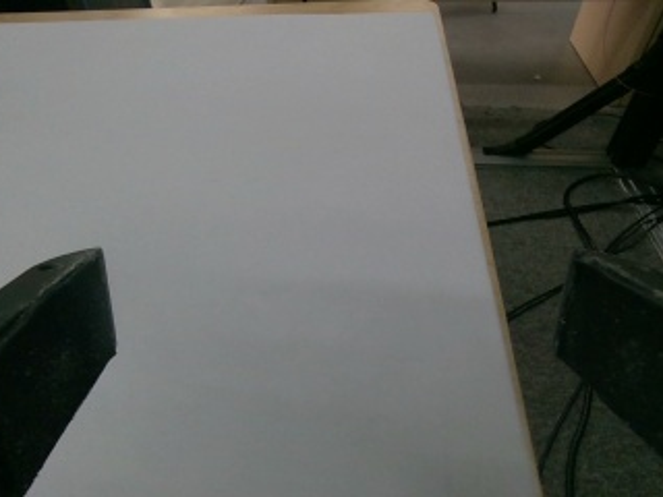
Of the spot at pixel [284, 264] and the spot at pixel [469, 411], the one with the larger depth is the spot at pixel [284, 264].
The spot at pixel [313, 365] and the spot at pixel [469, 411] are 5.0 centimetres apart.
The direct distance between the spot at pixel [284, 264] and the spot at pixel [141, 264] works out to 6.0 centimetres.
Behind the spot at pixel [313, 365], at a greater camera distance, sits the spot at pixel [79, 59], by 19.1 centimetres.
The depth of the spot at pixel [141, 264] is 18.4 centimetres.
